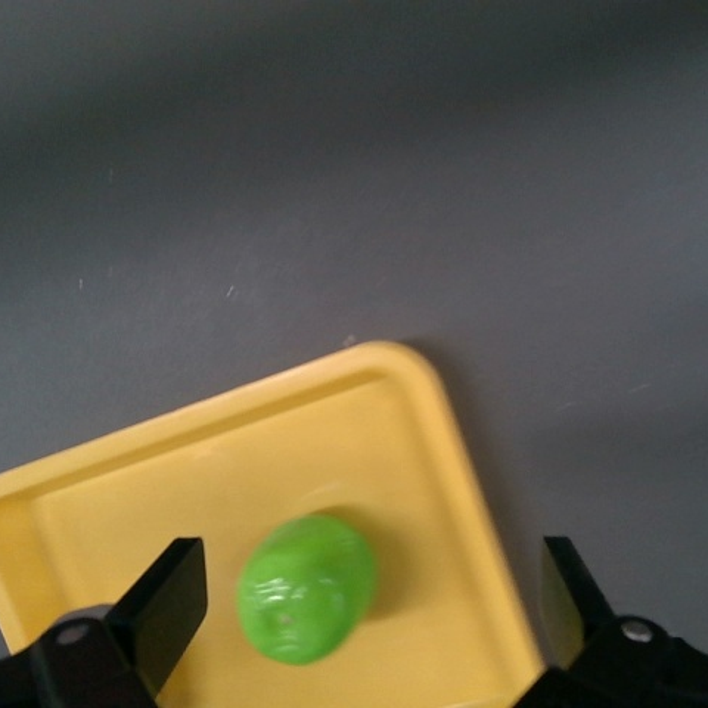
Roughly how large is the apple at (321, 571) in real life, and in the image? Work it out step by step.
True span ≈ 7.9 cm
Endpoints: (251, 643), (360, 533)
Span in the image = sqrt((360 - 251)^2 + (643 - 533)^2) = 155 px
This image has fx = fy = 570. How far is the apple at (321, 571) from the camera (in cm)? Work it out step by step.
Depth = focal length * true span / span in the image = 570 * 7.9 / 155 = 29.1 cm
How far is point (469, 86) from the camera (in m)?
0.315
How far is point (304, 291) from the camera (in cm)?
33.9
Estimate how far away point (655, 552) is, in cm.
32.9
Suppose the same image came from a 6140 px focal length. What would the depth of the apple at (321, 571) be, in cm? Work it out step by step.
Depth = focal length * true span / span in the image = 6140 * 7.9 / 155 = 312.9 cm
